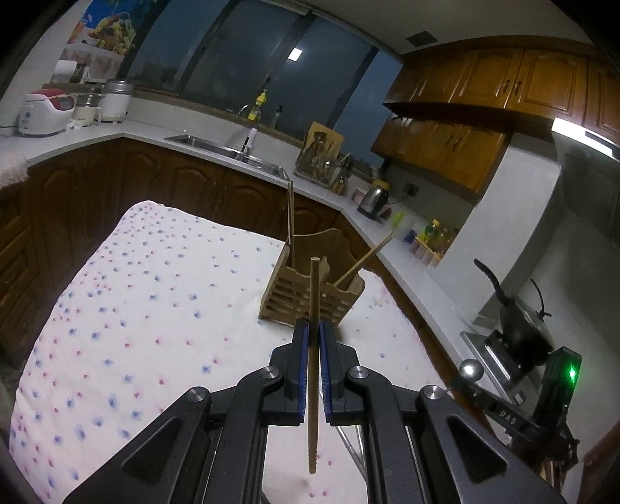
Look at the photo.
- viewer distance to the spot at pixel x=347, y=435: 28.1 centimeters
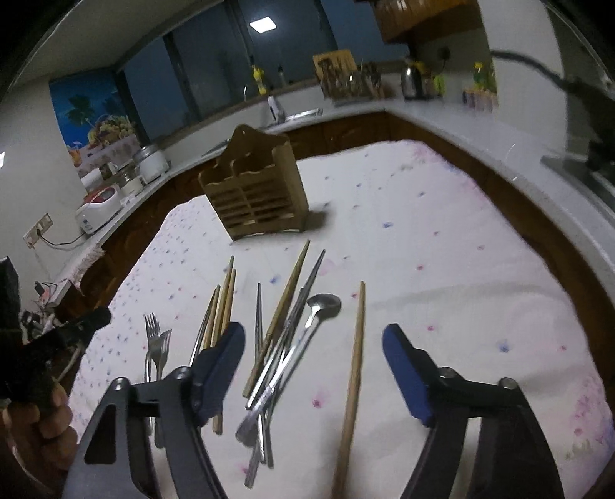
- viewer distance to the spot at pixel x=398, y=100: 111.5 centimeters
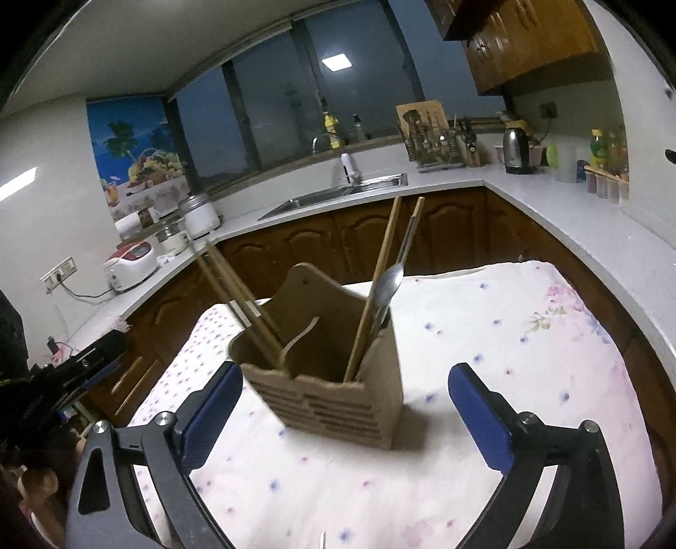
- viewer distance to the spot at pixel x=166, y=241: 129.7 centimeters
